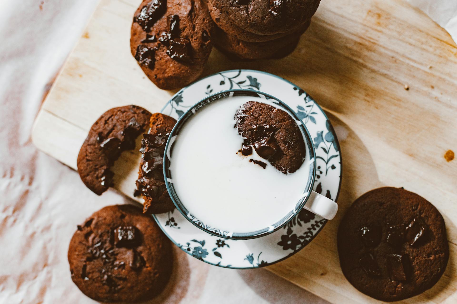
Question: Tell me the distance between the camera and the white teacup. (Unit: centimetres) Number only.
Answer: 34.5

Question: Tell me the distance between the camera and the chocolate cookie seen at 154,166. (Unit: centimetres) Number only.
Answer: 39.1

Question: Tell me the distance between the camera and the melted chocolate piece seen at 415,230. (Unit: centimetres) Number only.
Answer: 39.7

